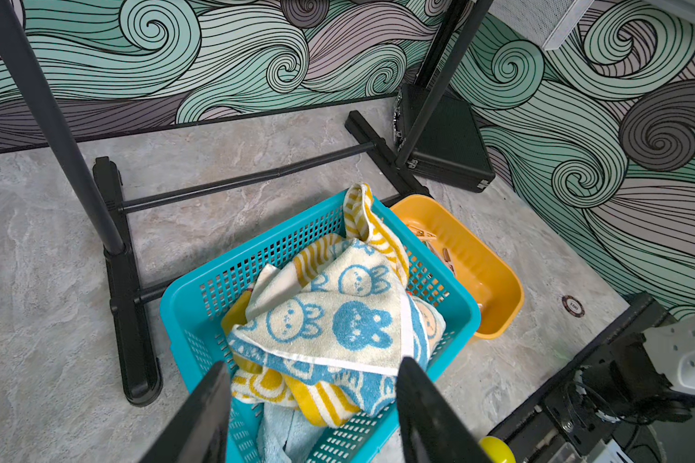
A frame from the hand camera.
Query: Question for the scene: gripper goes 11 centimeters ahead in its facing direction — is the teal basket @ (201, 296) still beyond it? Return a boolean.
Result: True
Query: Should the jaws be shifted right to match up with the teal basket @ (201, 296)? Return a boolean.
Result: False
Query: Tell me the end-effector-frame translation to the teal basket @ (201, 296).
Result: Left by 14.5 centimeters, down by 20.6 centimeters, forward by 23.9 centimeters
